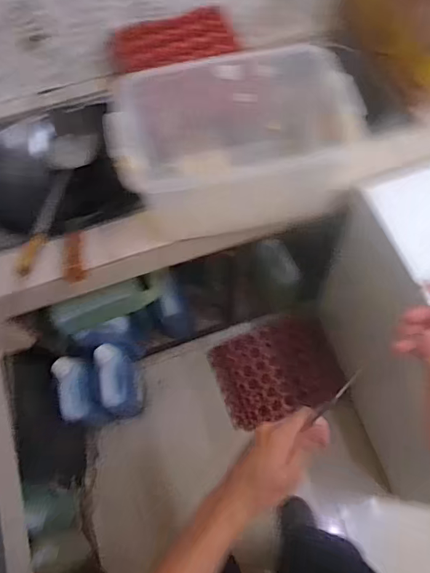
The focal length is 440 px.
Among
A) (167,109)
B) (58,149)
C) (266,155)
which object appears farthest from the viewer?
(58,149)

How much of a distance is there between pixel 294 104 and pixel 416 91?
29.7 centimetres

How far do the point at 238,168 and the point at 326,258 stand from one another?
24.71 inches

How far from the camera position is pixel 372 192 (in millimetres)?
897

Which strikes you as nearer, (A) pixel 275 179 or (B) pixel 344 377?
(A) pixel 275 179

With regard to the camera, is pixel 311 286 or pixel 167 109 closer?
pixel 167 109

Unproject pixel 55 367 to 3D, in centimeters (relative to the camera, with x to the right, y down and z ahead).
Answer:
(-48.0, 24.3, 136.0)

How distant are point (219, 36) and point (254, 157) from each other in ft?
1.210

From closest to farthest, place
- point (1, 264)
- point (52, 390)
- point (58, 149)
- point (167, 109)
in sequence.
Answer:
point (167, 109), point (1, 264), point (58, 149), point (52, 390)

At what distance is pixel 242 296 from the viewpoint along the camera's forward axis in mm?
1754

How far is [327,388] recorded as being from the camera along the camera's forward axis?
1.494 meters

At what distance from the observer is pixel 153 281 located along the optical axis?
5.025 ft

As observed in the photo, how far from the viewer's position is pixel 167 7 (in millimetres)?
1056

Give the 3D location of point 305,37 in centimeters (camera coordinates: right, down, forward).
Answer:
(25.3, -69.5, 118.8)

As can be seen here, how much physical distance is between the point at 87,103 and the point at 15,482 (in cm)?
95.0

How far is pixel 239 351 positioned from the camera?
1544 mm

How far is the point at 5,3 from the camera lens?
0.961 meters

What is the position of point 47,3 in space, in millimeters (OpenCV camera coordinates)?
(-382, -648, 1000)

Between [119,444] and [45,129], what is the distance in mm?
1071

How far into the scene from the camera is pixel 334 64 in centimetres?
83.4

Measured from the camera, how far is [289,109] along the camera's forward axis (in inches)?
35.14

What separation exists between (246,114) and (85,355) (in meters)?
0.920
